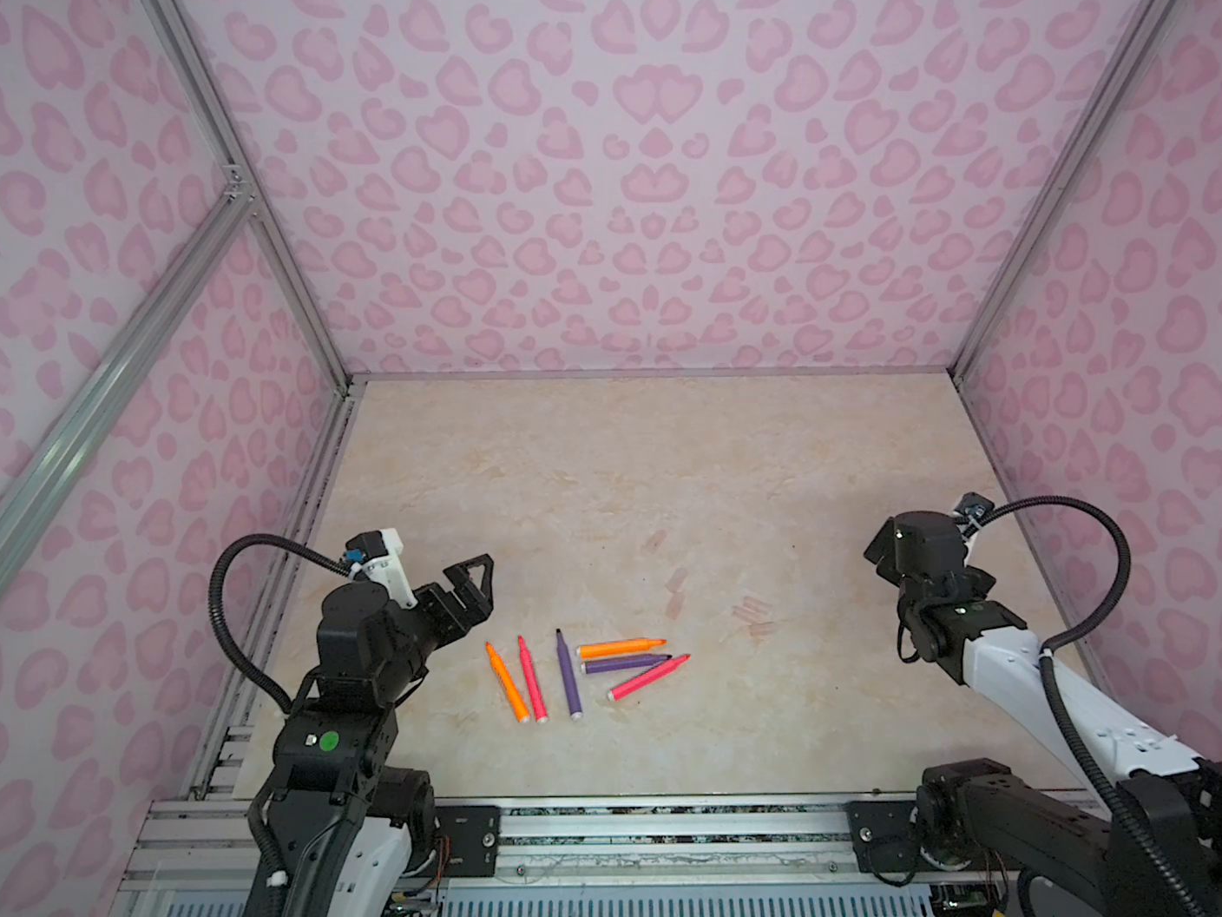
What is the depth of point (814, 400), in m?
1.197
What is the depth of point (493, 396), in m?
1.212
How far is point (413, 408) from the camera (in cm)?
118.7
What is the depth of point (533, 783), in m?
0.799
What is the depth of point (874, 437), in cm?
113.8
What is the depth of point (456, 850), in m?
0.739
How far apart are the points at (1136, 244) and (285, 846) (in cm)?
114.6
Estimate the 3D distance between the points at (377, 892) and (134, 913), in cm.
35.5
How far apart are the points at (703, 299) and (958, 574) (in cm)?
64.0
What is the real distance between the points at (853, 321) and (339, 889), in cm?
108.7
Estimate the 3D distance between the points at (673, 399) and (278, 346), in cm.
68.2
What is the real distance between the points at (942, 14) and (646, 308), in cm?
58.0
